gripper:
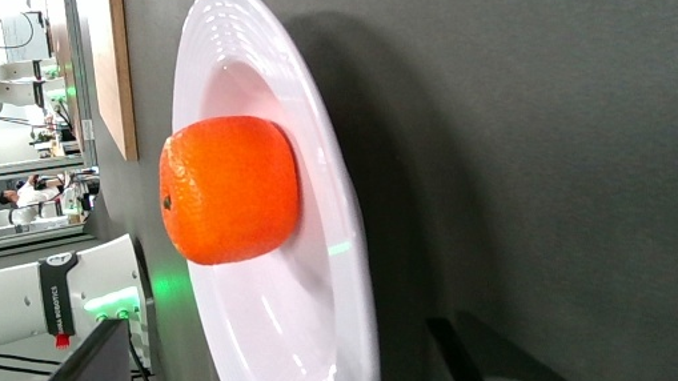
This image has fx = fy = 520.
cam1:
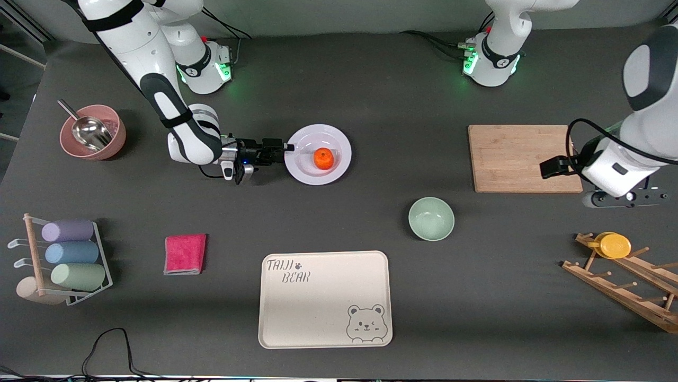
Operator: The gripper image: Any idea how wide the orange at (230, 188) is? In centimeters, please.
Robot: 6.2 centimeters.
